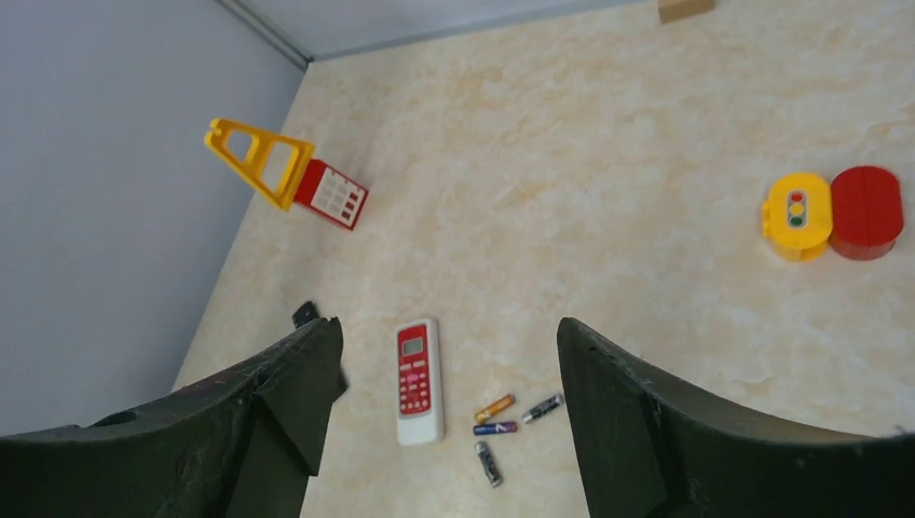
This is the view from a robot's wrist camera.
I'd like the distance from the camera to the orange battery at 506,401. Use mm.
453 millimeters

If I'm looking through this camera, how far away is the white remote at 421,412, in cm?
49.1 centimeters

